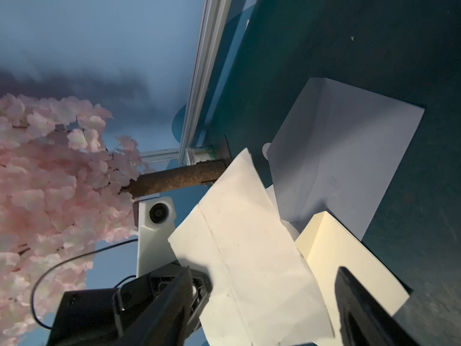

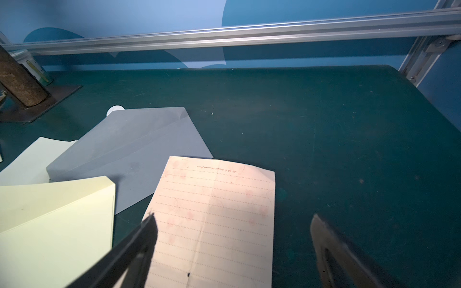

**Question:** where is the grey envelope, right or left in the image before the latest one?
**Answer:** right

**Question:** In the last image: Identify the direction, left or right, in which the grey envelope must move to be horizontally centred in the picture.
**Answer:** right

